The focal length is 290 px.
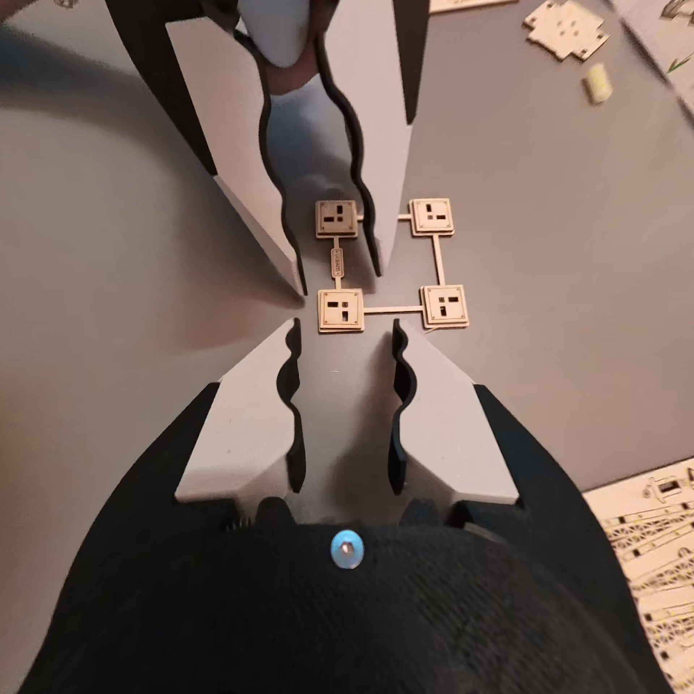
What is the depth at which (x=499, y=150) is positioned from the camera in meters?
0.20

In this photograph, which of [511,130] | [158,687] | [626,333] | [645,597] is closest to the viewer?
[158,687]

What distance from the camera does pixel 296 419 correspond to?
79 millimetres

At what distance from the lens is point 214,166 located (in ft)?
0.37

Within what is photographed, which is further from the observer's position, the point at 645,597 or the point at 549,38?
the point at 549,38

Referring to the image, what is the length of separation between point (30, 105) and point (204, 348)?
21.3 centimetres

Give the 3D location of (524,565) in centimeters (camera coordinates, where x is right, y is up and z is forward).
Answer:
(2.9, -3.6, 4.8)

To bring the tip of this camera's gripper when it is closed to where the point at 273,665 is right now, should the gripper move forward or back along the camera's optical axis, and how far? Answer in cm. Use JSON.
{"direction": "back", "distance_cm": 11.4}

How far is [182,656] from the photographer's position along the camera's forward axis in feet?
0.13

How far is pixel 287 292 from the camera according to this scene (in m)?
0.17

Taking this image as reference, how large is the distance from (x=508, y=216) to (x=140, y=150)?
241mm

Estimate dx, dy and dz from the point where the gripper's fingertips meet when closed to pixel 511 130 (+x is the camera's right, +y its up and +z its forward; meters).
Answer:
(0.115, 0.136, 0.050)

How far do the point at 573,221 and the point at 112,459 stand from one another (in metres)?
0.30

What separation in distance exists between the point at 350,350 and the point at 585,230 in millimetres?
169

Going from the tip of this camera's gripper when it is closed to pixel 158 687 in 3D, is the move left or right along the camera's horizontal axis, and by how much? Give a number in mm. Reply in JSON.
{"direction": "left", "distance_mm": 24}

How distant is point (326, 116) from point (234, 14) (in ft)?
0.37

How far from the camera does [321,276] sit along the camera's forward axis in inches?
6.77

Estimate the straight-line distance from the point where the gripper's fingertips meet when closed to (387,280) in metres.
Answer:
0.04

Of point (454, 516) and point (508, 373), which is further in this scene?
point (508, 373)

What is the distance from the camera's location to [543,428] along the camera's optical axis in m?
0.15

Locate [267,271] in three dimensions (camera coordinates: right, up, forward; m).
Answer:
(-0.047, 0.044, 0.171)

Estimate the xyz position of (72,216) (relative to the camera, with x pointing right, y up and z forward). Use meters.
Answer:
(-0.166, 0.079, 0.176)

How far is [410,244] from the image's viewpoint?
17.9 cm

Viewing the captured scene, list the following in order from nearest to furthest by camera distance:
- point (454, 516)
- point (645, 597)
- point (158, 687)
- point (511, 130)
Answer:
point (158, 687) < point (454, 516) < point (645, 597) < point (511, 130)

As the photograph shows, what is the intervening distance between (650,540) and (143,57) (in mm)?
284

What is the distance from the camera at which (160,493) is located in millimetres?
62
